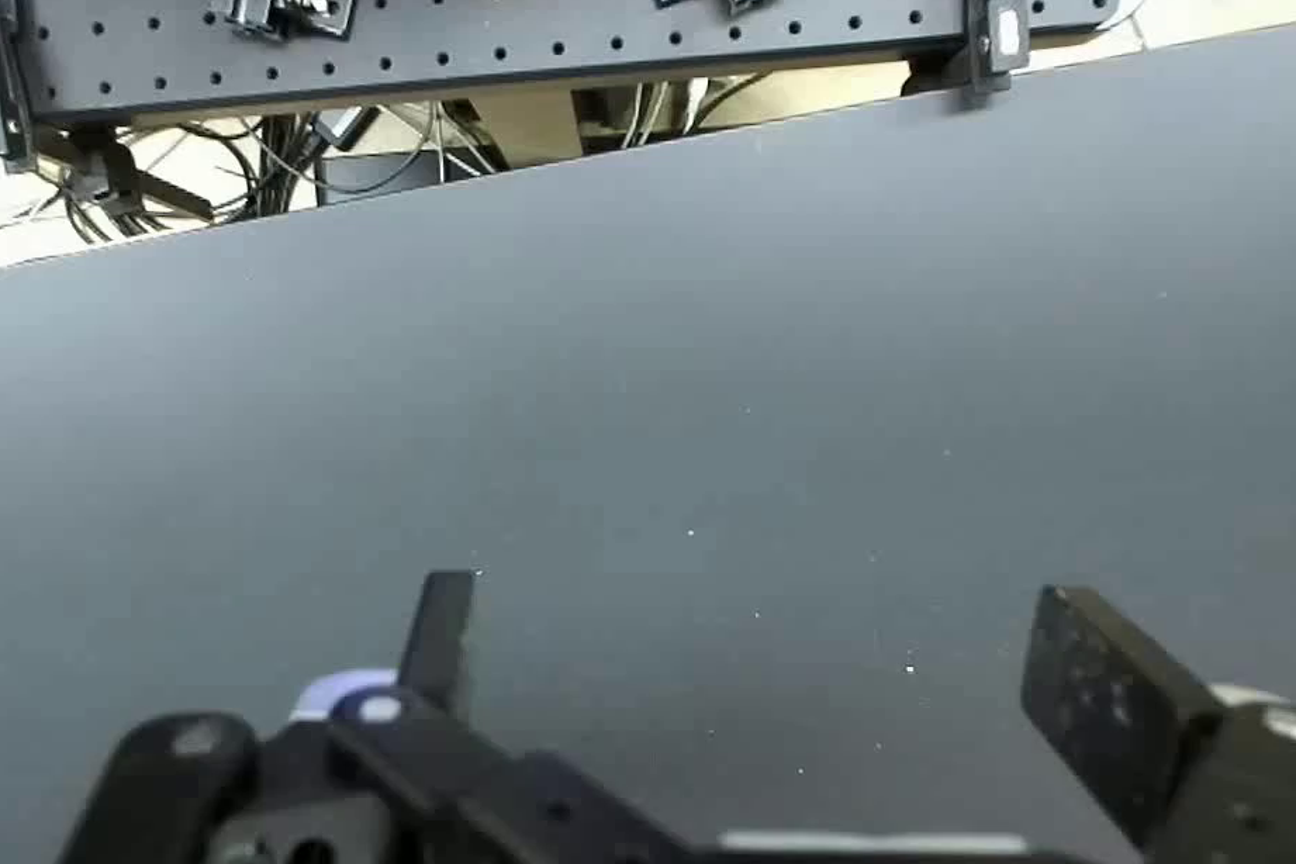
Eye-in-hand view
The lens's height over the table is 56.7 centimeters.
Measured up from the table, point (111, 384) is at 0.0 centimeters.
